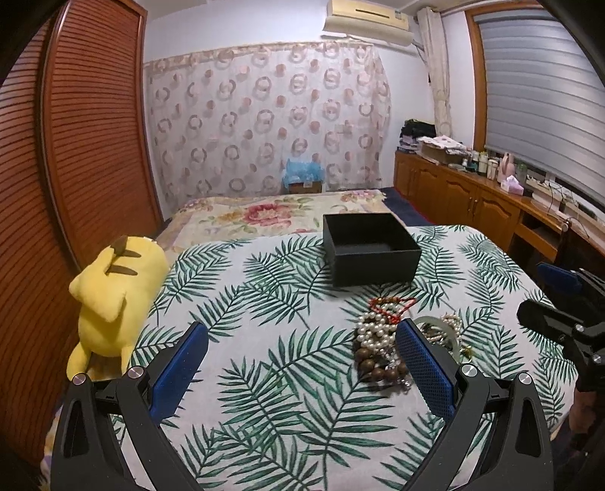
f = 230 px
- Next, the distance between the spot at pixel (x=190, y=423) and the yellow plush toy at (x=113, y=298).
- roughly 400 mm
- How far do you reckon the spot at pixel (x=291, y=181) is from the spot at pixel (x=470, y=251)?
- roughly 1811 mm
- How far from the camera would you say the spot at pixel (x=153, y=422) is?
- roughly 42 mm
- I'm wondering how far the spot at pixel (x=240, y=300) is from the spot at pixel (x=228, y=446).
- roughly 198 mm
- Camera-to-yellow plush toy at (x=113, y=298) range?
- roughly 394 mm
